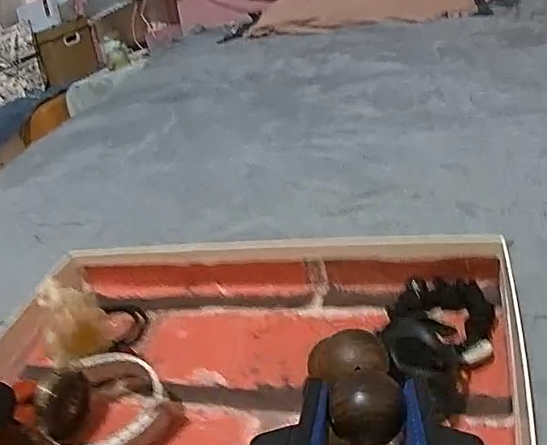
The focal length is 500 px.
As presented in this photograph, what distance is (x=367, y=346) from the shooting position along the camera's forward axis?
0.477 ft

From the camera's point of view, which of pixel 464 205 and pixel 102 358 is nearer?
pixel 102 358

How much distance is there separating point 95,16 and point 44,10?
0.279 meters

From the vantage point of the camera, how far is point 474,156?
0.452m

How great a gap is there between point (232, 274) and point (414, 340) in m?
0.168

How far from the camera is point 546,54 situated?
75.4cm

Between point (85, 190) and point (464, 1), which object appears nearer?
point (85, 190)

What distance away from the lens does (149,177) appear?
1.947ft

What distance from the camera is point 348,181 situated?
458 mm

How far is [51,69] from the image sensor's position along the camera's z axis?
192.5cm

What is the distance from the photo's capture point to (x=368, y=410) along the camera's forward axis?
0.348ft

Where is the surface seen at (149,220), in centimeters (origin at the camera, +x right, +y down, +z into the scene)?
(-12.4, -0.4, 49.0)

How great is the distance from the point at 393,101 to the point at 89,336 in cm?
50.6

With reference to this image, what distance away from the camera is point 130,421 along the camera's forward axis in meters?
0.264

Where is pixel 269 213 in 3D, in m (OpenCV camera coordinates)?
(-0.004, -0.008, 0.439)

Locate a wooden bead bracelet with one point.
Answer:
[365, 411]

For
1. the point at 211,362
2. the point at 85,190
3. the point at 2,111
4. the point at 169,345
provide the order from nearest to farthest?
the point at 211,362 → the point at 169,345 → the point at 85,190 → the point at 2,111

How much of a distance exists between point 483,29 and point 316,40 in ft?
1.306
